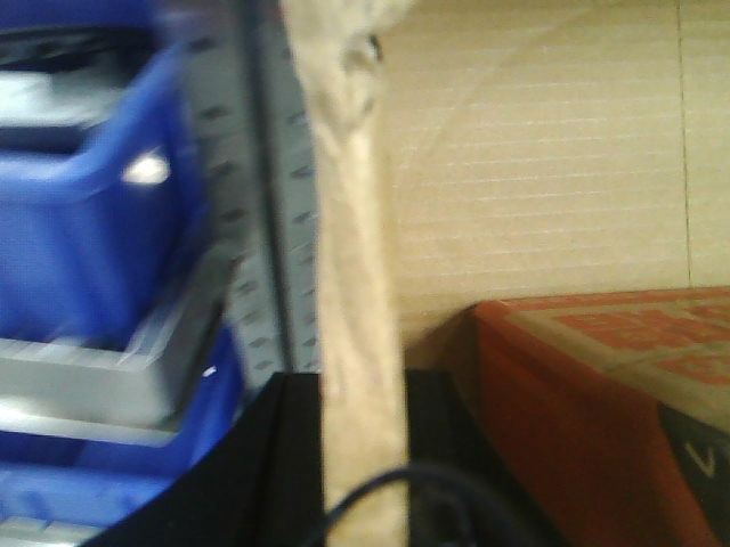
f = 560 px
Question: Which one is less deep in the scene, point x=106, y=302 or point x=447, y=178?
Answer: point x=447, y=178

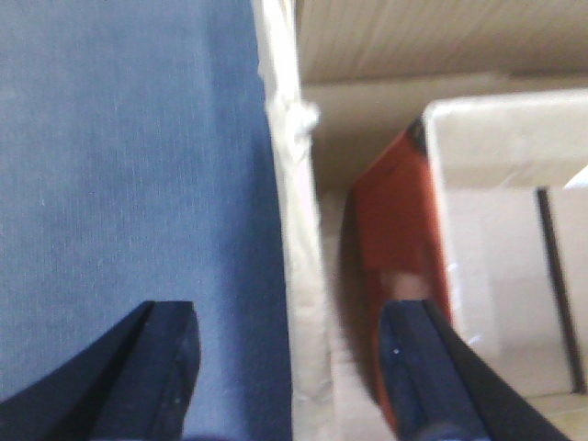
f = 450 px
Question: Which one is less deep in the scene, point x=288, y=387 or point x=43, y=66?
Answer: point x=288, y=387

